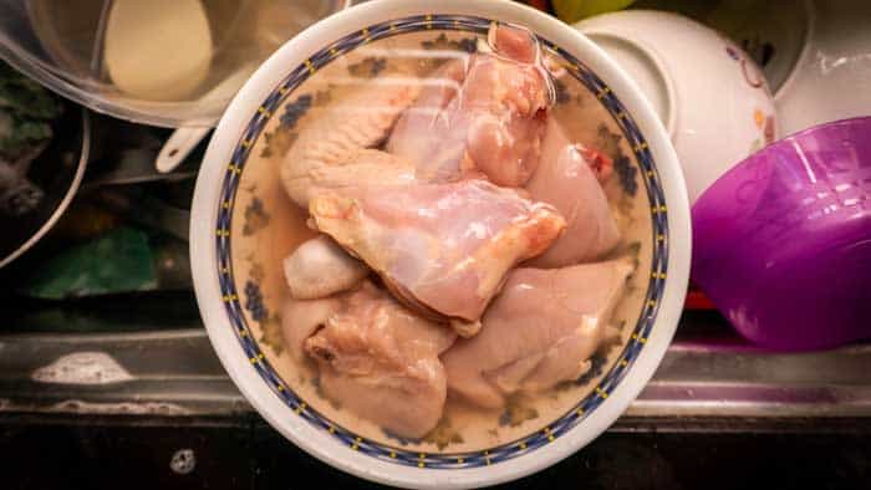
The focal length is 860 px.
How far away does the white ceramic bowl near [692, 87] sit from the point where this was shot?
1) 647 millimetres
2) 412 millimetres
2
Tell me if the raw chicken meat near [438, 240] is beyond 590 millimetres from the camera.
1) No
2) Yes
1
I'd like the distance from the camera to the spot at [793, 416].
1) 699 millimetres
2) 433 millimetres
2
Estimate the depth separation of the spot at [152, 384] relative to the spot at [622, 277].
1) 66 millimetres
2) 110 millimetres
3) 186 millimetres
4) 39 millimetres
1
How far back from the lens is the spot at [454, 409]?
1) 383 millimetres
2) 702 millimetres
1
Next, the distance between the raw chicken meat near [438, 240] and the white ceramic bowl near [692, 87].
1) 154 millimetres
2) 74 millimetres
1
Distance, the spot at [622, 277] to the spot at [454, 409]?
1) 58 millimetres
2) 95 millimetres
2
